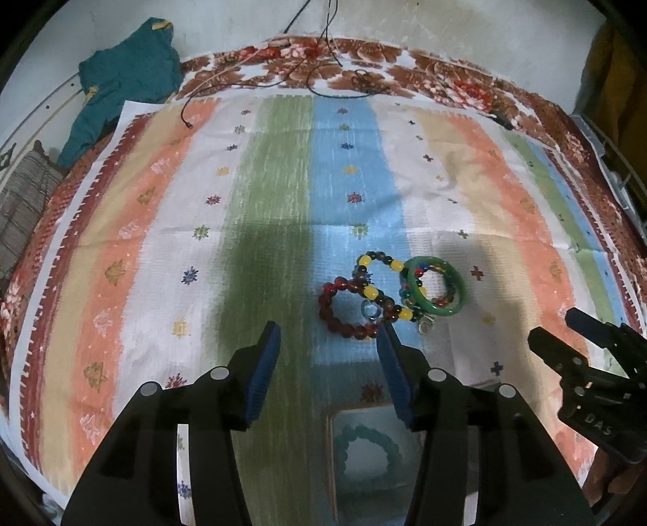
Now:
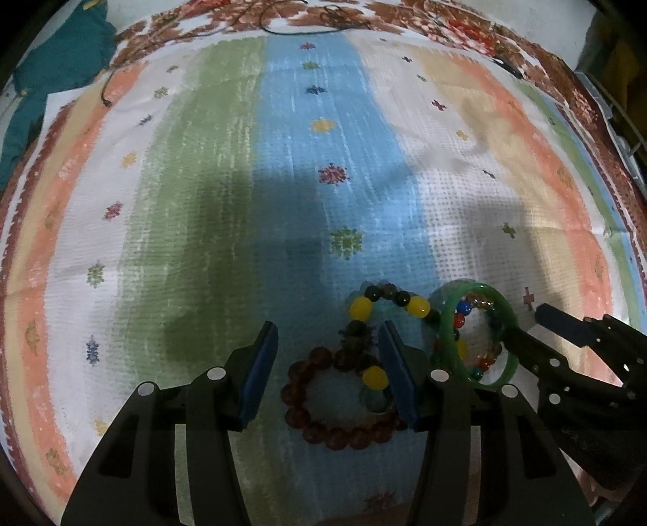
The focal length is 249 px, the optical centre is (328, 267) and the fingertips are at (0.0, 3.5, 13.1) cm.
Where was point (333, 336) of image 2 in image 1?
[349, 274]
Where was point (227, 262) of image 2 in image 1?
[297, 233]
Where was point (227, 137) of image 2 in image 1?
[294, 170]
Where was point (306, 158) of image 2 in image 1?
[340, 188]
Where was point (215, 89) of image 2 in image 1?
[281, 136]
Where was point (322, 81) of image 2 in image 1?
[351, 139]
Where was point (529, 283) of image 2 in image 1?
[477, 264]
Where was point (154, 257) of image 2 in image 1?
[247, 228]
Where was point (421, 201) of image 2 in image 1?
[403, 214]
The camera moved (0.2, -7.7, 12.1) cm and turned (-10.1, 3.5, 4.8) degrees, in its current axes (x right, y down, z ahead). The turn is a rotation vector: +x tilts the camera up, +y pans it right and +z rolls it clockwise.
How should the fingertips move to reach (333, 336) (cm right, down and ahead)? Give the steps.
Same point in image 1: (349, 274)
Lens distortion: small
Without the rotation = (349, 274) rotated by (10.1, -3.5, -4.8) degrees = (333, 229)
Shift in y = 229 - 336 = -107 px
Pixels from centre = 229 - 267 = -38 px
Depth = (focal length * move down - pixels from centre * move ahead) / shift = (249 * (-7.7) - (-38) * 12.1) / (-107) = (-1917.3 - (-459.8)) / (-107) = -1457.5 / (-107) = 13.6 cm
Right of the camera = (x - centre x) * depth / focal length = (333 - 328) * 13.6 / 249 = 0.3 cm
Down from the camera = (y - centre y) * depth / focal length = (336 - 267) * 13.6 / 249 = 3.8 cm
From the fingertips = (right, down, depth) - fingertips = (0.3, 3.8, 13.6) - (0.0, 3.5, 13.1) = (0.3, 0.3, 0.5) cm
If I closed now, would that point be between the fingertips? yes
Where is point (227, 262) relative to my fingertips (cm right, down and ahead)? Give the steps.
Same point in image 1: (297, 233)
Lens distortion: small
Without the rotation = (297, 233) rotated by (10.1, -3.5, -4.8) degrees = (275, 190)
Shift in y = 190 - 262 = -72 px
Pixels from centre = 190 - 267 = -77 px
Depth = (focal length * move down - pixels from centre * move ahead) / shift = (249 * (-7.7) - (-77) * 12.1) / (-72) = (-1917.3 - (-931.7)) / (-72) = -985.6 / (-72) = 13.7 cm
Right of the camera: about -5.8 cm
Down from the camera: about -0.3 cm
From the fingertips = (right, down, depth) - fingertips = (-5.8, -0.3, 13.7) - (0.0, 3.5, 13.1) = (-5.8, -3.8, 0.6) cm
If I closed now, would that point be between the fingertips? no
